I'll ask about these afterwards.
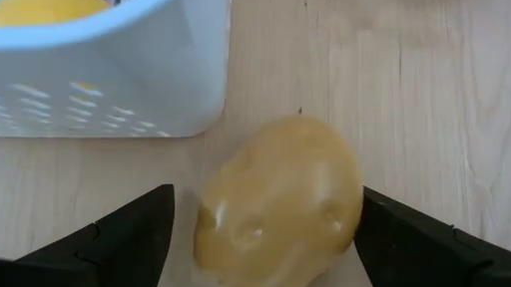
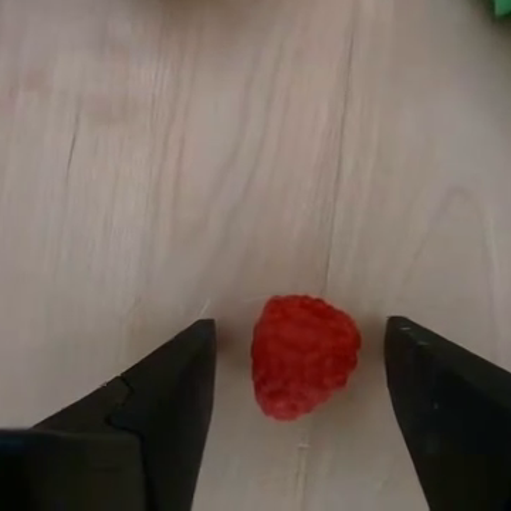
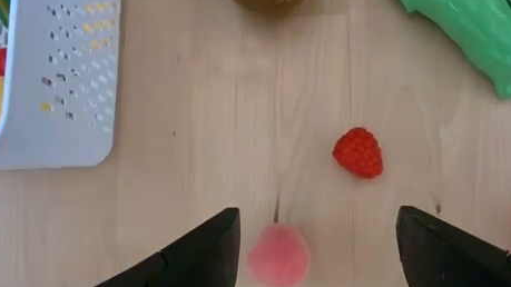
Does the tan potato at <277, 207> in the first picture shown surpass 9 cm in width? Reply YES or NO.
NO
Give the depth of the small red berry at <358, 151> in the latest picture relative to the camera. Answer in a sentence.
The depth at the small red berry at <358, 151> in the latest picture is 18.4 cm.
